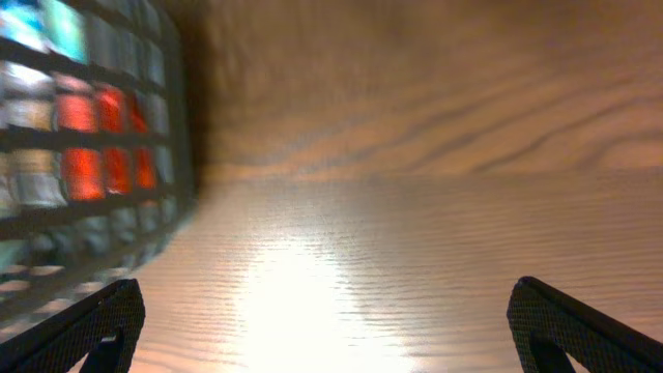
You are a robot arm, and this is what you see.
Point (429, 347) is how far from the camera? -> 26.8 cm
How far away does point (137, 91) sit from the point where this was shot? -> 21.2 cm
Point (429, 347) from point (558, 240), distance? -> 12.7 cm
Would you say point (348, 205) sits under 58 cm away from the camera? -> Yep
Distance from camera to point (579, 289): does it exceed 50 cm? -> Nope
How far off is point (558, 240) from whoever took this picture? -> 23.7 cm
distance from camera to point (413, 279)? -> 26.3 cm
How much distance separates the camera from point (474, 67)? -> 23.5 cm
